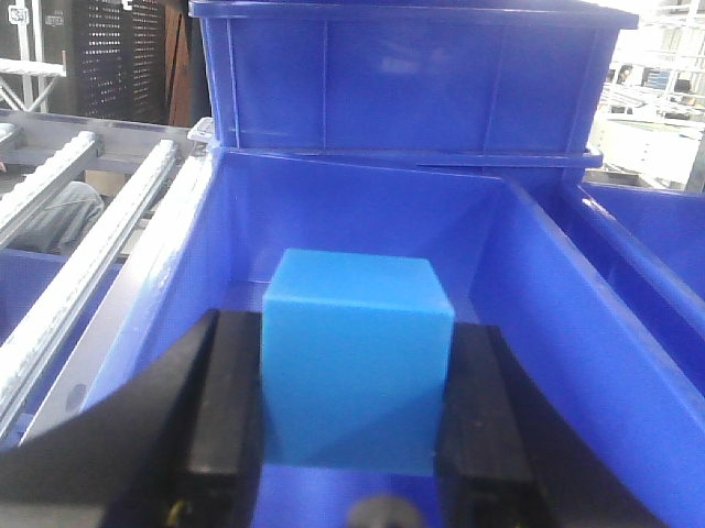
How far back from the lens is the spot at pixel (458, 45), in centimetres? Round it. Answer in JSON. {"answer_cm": 57}
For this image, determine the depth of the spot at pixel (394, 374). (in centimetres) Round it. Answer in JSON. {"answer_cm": 10}
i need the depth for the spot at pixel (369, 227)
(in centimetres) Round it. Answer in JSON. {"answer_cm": 63}
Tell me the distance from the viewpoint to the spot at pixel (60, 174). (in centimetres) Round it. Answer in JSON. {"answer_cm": 89}
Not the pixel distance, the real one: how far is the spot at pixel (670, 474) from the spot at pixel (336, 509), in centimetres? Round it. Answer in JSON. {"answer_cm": 21}
